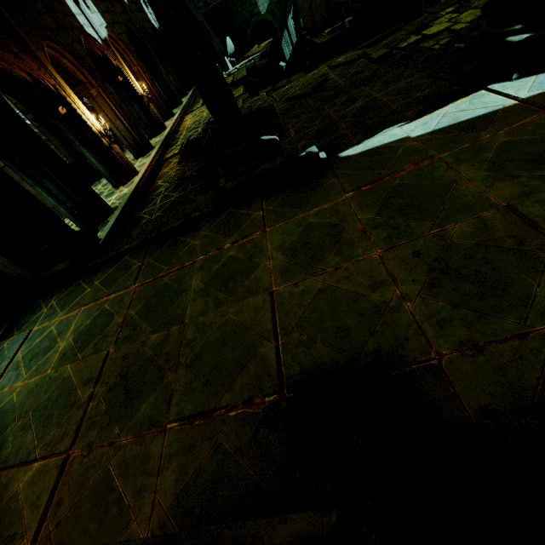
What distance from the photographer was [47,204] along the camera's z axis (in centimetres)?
1134

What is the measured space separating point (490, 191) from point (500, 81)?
227 centimetres

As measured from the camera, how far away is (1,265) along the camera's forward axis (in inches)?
192

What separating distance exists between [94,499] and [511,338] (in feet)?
10.8

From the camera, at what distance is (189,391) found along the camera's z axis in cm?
244

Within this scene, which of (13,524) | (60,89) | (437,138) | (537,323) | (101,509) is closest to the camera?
(537,323)

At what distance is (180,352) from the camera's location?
2799mm

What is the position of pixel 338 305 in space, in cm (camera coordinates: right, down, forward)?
(59, 29, 242)

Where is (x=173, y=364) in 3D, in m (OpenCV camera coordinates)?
(-1.02, 0.94, 2.79)

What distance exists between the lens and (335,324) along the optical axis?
2.31 meters

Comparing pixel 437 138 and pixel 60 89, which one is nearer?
pixel 437 138

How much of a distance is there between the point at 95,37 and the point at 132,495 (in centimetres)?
1721

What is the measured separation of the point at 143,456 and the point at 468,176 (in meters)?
3.98

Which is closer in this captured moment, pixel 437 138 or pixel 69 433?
pixel 69 433

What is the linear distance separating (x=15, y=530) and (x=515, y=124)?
612 centimetres

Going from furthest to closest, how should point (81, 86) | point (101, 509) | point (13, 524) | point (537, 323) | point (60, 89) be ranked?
point (81, 86) > point (60, 89) > point (13, 524) > point (101, 509) > point (537, 323)

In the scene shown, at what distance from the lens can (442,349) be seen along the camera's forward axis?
1847 millimetres

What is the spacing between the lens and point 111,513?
2.06 meters

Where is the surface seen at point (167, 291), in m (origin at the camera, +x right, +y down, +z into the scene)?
(-1.45, 0.26, 3.75)

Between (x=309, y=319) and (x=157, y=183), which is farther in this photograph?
(x=157, y=183)

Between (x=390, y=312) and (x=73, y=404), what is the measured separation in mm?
3395

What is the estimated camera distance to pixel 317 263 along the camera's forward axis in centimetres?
287

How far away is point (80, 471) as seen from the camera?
7.94 feet
